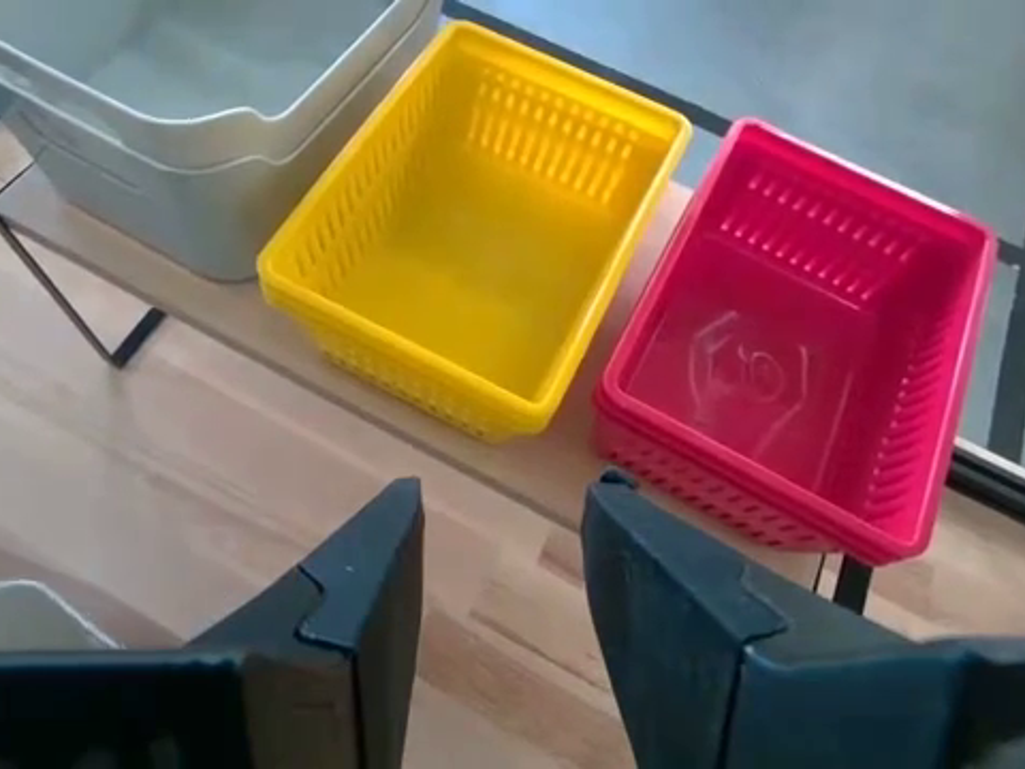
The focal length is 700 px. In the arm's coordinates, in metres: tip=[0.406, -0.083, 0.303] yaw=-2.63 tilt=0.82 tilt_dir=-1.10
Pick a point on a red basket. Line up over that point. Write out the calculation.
Red basket: at (782, 387)
Where the gripper would land: (434, 665)
Error right in the picture ~ 0.146 m
Error up in the picture ~ 0.104 m
Picture right, in the arm's axes = (cos(yaw), sin(yaw)) = (cos(-2.63), sin(-2.63)) = (-0.872, -0.490)
Picture up, in the arm's axes = (-sin(yaw), cos(yaw)) = (0.490, -0.872)
Move = error right * picture right + error up * picture up = 0.146 * (-0.872, -0.490) + 0.104 * (0.490, -0.872) = (-0.076, -0.162) m
Goal = tip + move = (0.406, -0.083) + (-0.076, -0.162) = (0.330, -0.245) m
Distance to move = sqrt((-0.076)**2 + (-0.162)**2) = 0.179 m
Lined up to begin with (within 0.02 m)? 0.179 >= 0.02, so no
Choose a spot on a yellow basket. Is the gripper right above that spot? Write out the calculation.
Yellow basket: at (451, 248)
Where the gripper would land: (434, 665)
Error right in the picture ~ 0.000 m
Error up in the picture ~ 0.168 m
Picture right, in the arm's axes = (cos(yaw), sin(yaw)) = (cos(-2.63), sin(-2.63)) = (-0.872, -0.490)
Picture up, in the arm's axes = (-sin(yaw), cos(yaw)) = (0.490, -0.872)
Move = error right * picture right + error up * picture up = 0.000 * (-0.872, -0.490) + 0.168 * (0.490, -0.872) = (0.082, -0.146) m
Goal = tip + move = (0.406, -0.083) + (0.082, -0.146) = (0.488, -0.229) m
Distance to move = sqrt(0.082**2 + (-0.146)**2) = 0.167 m
Lined up (within 0.02 m)? 0.167 >= 0.02, so no
